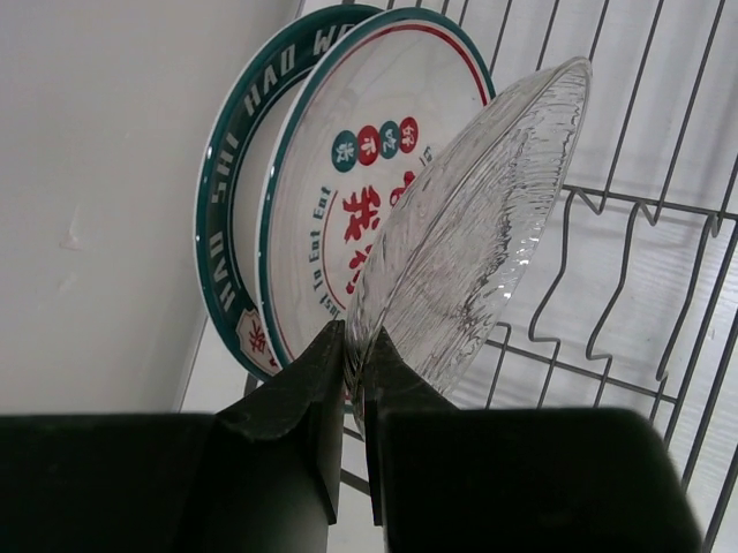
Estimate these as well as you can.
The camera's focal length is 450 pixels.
z offset the spot at pixel <559, 62> from the spot at pixel <247, 86>: 133 mm
the spot at pixel <596, 229> vs the spot at pixel <142, 287> closest: The spot at pixel <596, 229>
the spot at pixel <439, 434>/the spot at pixel <672, 434> closer to camera: The spot at pixel <439, 434>
straight-line distance the spot at pixel <559, 62> to the spot at pixel <142, 287>: 379 mm
